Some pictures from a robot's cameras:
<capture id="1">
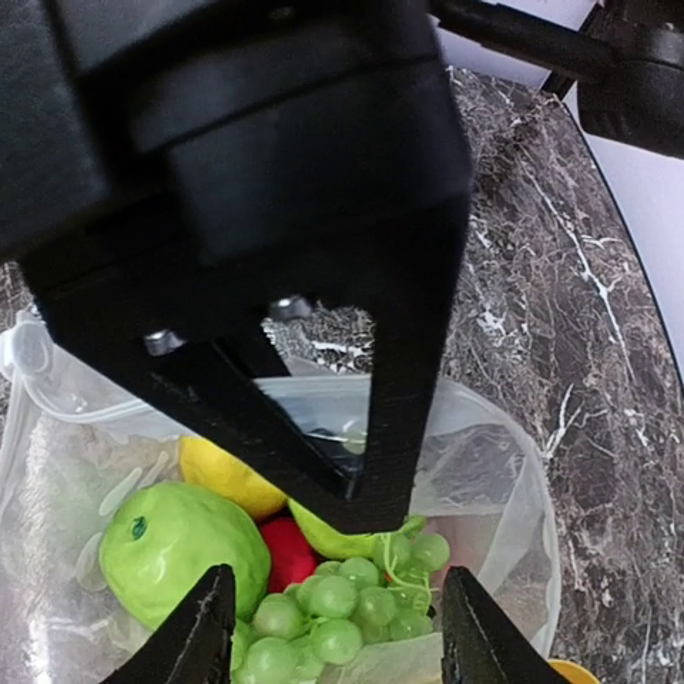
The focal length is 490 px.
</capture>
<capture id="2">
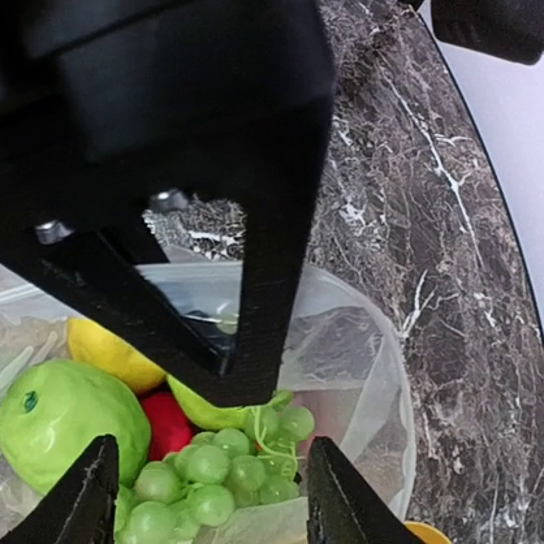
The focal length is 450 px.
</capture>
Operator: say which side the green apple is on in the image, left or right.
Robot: left
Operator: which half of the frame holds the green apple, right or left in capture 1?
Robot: left
